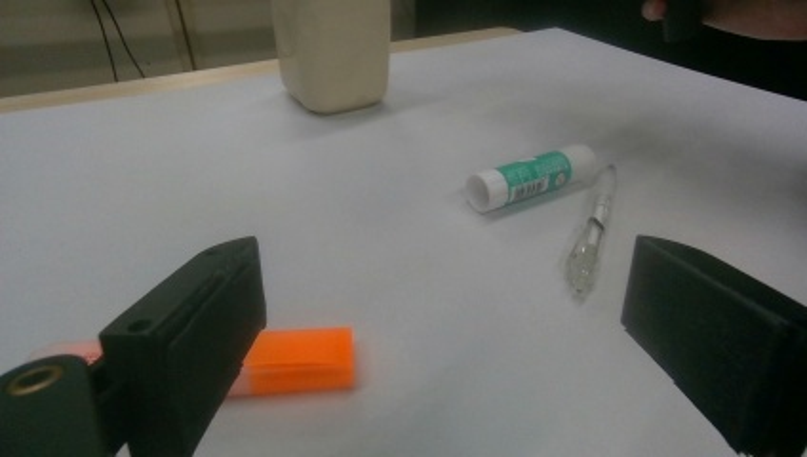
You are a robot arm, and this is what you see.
**Okay, the pen at pixel <581, 261> versus the glue stick at pixel <533, 176>: which one's closer to the camera?
a) the glue stick b) the pen**
b

**will need to grip the glue stick at pixel <533, 176>, how wide is it
a) 2.5 centimetres b) 0.6 centimetres c) 1.2 centimetres d) 0.3 centimetres**
a

**Compute the depth of the orange highlighter in camera coordinates.
a) 4.4 centimetres b) 16.4 centimetres c) 31.7 centimetres d) 8.5 centimetres**
b

